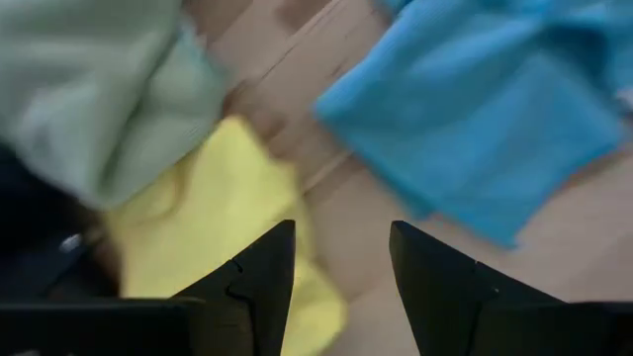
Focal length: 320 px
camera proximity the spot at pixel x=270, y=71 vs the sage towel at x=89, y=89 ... the sage towel at x=89, y=89
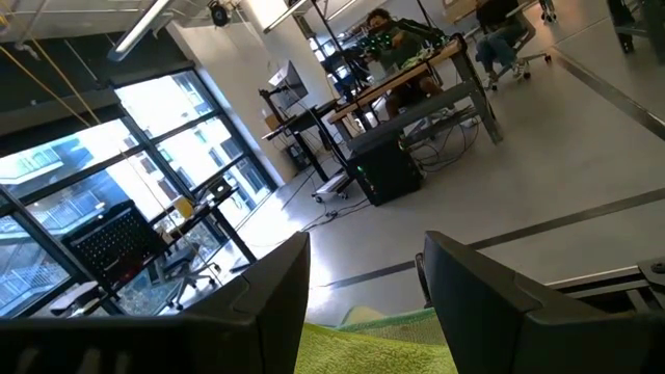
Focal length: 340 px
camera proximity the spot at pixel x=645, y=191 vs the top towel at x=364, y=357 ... the top towel at x=364, y=357
